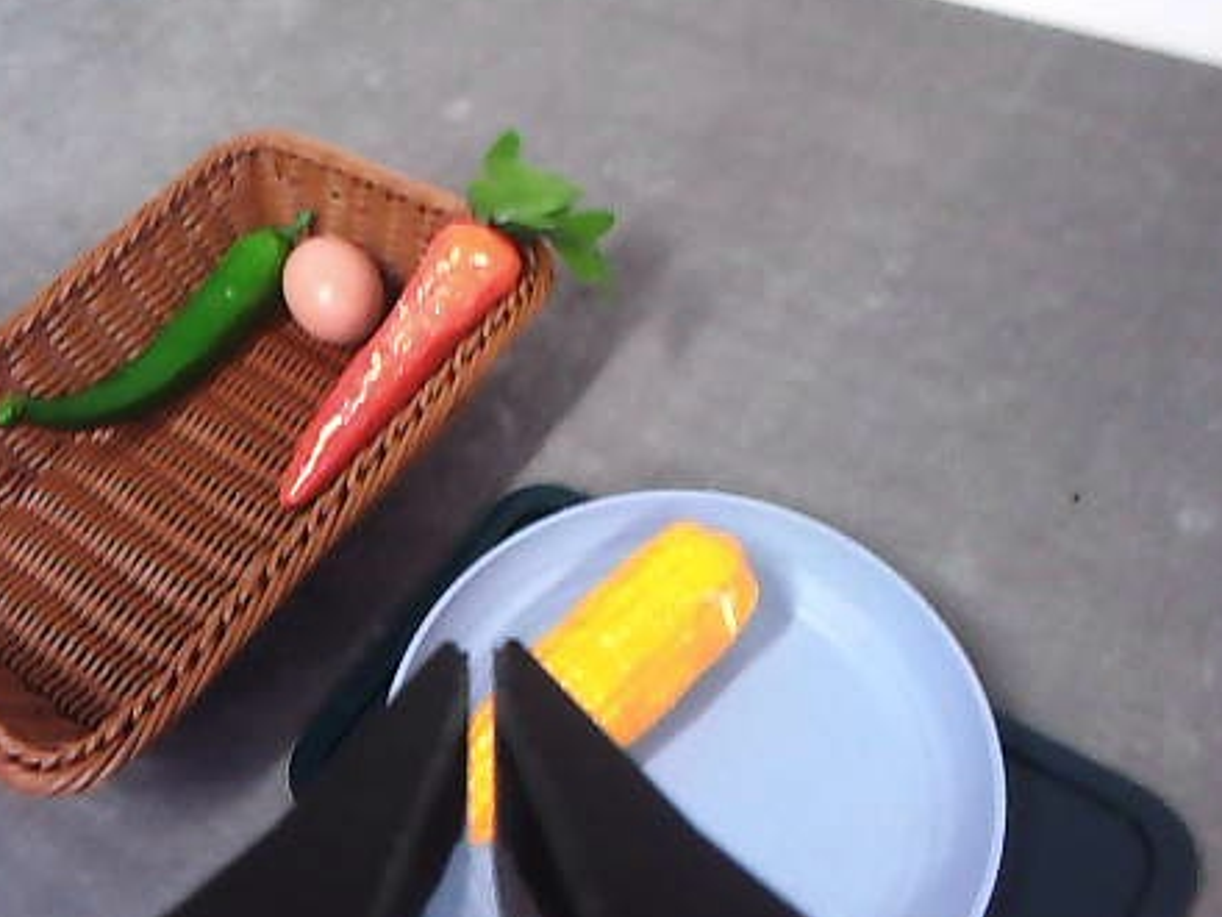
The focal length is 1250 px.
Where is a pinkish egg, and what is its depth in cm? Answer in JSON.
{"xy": [334, 287], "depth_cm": 54.8}
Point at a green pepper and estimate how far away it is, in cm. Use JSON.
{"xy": [162, 359], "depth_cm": 55.3}
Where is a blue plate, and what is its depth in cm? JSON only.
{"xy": [815, 771], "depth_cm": 42.2}
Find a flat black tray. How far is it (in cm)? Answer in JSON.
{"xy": [1092, 854], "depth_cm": 39.8}
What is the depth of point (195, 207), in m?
0.591
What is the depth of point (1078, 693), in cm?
43.6
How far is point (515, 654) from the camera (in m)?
0.116
